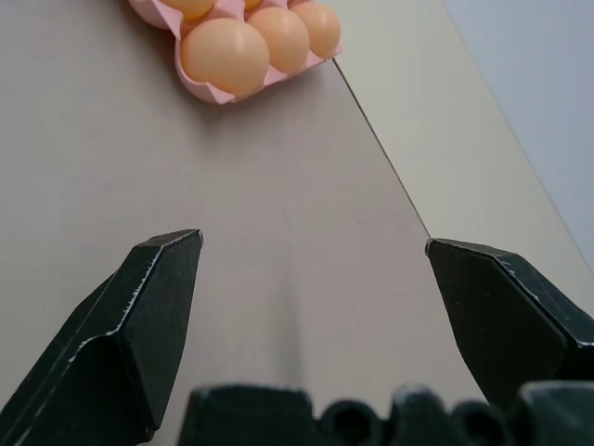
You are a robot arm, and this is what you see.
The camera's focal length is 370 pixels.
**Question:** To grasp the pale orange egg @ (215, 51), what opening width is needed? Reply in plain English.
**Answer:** 4.4 cm or so.

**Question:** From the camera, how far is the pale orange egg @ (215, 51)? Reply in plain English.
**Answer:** It's 18.3 cm away.

